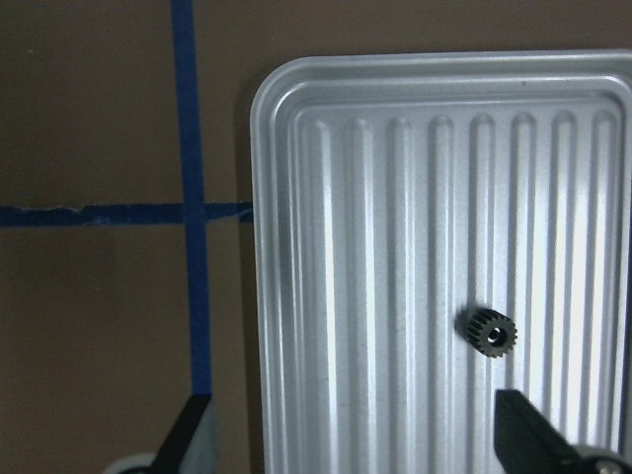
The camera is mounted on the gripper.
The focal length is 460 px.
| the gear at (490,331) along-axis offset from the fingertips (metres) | 0.06 |
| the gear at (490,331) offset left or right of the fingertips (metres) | right 0.07 |
